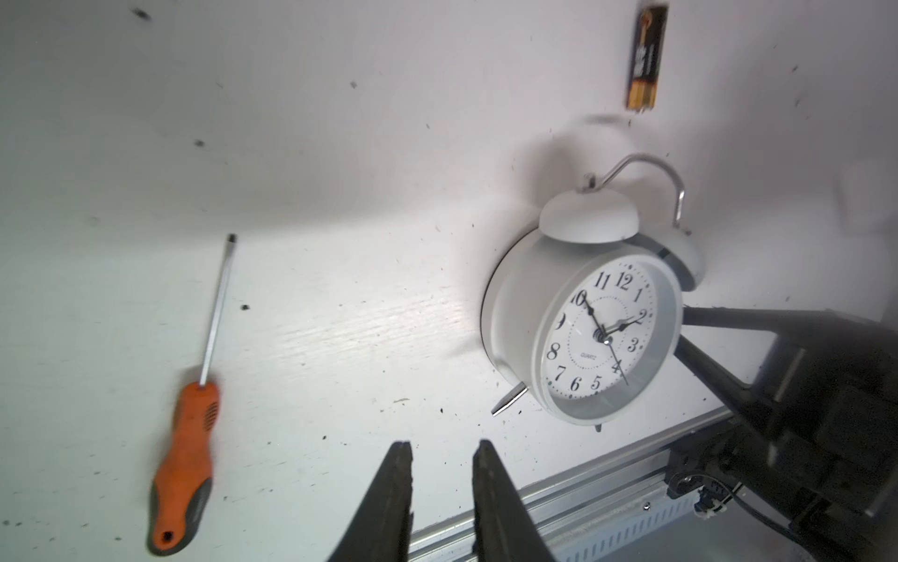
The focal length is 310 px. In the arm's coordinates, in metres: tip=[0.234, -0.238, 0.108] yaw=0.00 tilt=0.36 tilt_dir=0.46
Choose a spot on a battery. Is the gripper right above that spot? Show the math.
Battery: pixel (644, 59)
Spot straight below the gripper: (388, 315)
Gap right in the picture: about 0.156 m
Gap up in the picture: about 0.133 m
Picture right, in the arm's axes = (cos(yaw), sin(yaw)) = (cos(0.00), sin(0.00)) = (1.000, 0.000)
Picture up, in the arm's axes = (-sin(yaw), cos(yaw)) = (0.000, 1.000)
Move = gap right * picture right + gap up * picture up = 0.156 * (1.000, 0.000) + 0.133 * (0.000, 1.000) = (0.156, 0.133) m
Target = tip + move = (0.234, -0.238) + (0.156, 0.133) = (0.390, -0.105) m
Distance to move = sqrt(0.156^2 + 0.133^2) = 0.205 m
Lined up (within 0.02 m)? 0.205 >= 0.02, so no
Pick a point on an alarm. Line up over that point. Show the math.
Alarm: pixel (583, 331)
Spot straight below the gripper: (388, 315)
Gap right in the picture: about 0.117 m
Gap up in the picture: about -0.015 m
Picture right, in the arm's axes = (cos(yaw), sin(yaw)) = (cos(0.00), sin(0.00)) = (1.000, 0.000)
Picture up, in the arm's axes = (-sin(yaw), cos(yaw)) = (0.000, 1.000)
Move = gap right * picture right + gap up * picture up = 0.117 * (1.000, 0.000) + (-0.015) * (0.000, 1.000) = (0.117, -0.015) m
Target = tip + move = (0.234, -0.238) + (0.117, -0.015) = (0.351, -0.253) m
Distance to move = sqrt(0.117^2 + (-0.015)^2) = 0.118 m
Lined up before the move (within 0.02 m)? 0.118 >= 0.02, so no
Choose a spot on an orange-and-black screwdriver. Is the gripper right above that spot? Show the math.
Orange-and-black screwdriver: pixel (186, 457)
Spot straight below the gripper: (388, 315)
Gap right in the picture: about -0.105 m
Gap up in the picture: about -0.050 m
Picture right, in the arm's axes = (cos(yaw), sin(yaw)) = (cos(0.00), sin(0.00)) = (1.000, 0.000)
Picture up, in the arm's axes = (-sin(yaw), cos(yaw)) = (0.000, 1.000)
Move = gap right * picture right + gap up * picture up = -0.105 * (1.000, 0.000) + (-0.050) * (0.000, 1.000) = (-0.105, -0.050) m
Target = tip + move = (0.234, -0.238) + (-0.105, -0.050) = (0.129, -0.288) m
Distance to move = sqrt((-0.105)^2 + (-0.050)^2) = 0.116 m
Lined up (within 0.02 m)? 0.116 >= 0.02, so no
